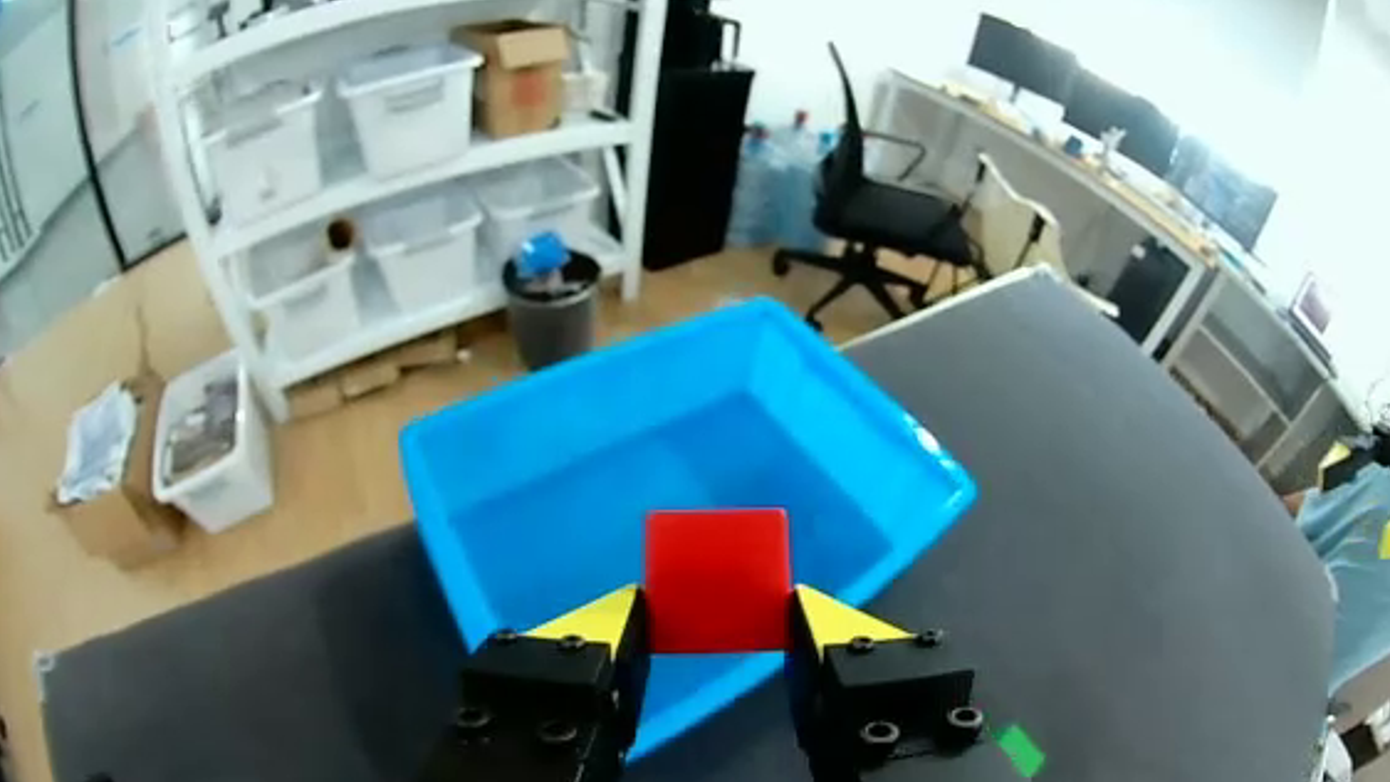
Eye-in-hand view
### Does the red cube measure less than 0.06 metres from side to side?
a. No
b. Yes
b

